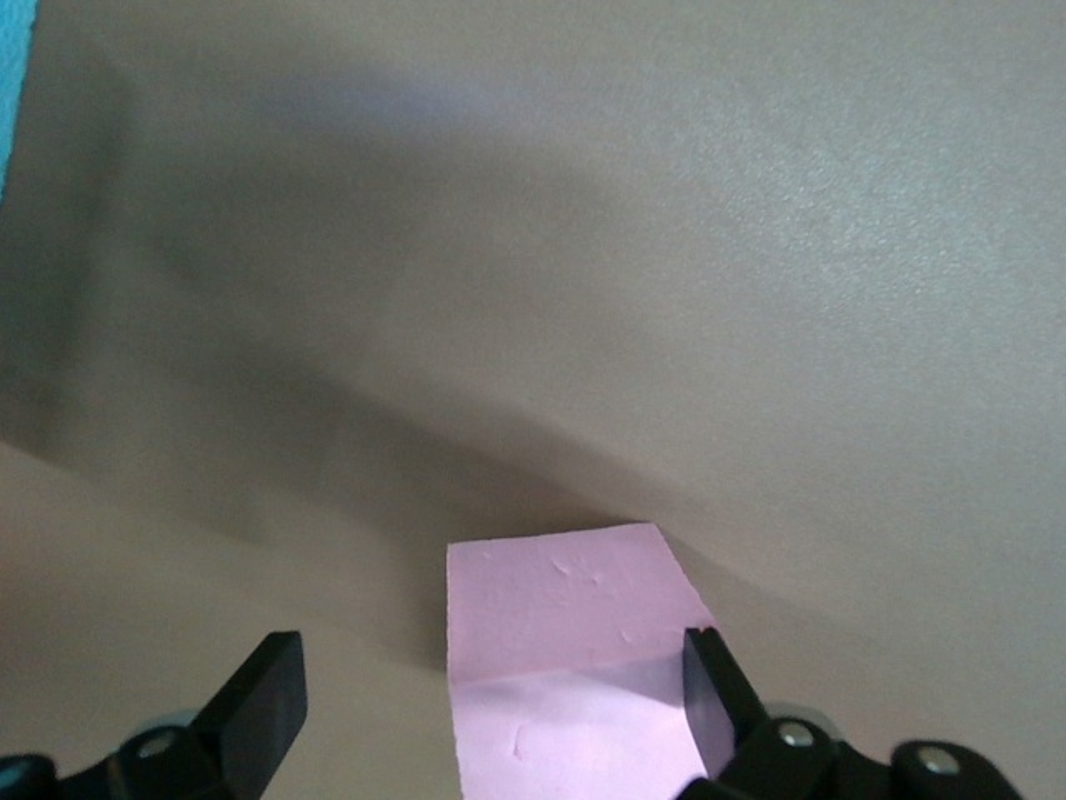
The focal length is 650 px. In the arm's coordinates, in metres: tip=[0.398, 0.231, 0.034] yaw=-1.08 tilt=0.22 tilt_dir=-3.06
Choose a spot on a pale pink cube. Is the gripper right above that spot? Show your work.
Pale pink cube: pixel (558, 660)
Going straight down, the gripper lands at: (494, 637)
Error right in the image ≈ 0.017 m
Error up in the image ≈ 0.008 m, ignoring height (the point only appears below the landing spot because of the viewpoint)
Image right, in the arm's axes = (cos(yaw), sin(yaw)) = (cos(-1.08), sin(-1.08)) = (0.471, -0.882)
Image up, in the arm's axes = (-sin(yaw), cos(yaw)) = (0.882, 0.471)
Move = error right × image right + error up × image up = 0.017 × (0.471, -0.882) + 0.008 × (0.882, 0.471) = (0.015, -0.011) m
Target = tip + move = (0.398, 0.231) + (0.015, -0.011) = (0.413, 0.220) m
Distance to move = √(0.015² + (-0.011)²) = 0.019 m
Lined up (within 0.02 m)? 0.019 < 0.02, so yes
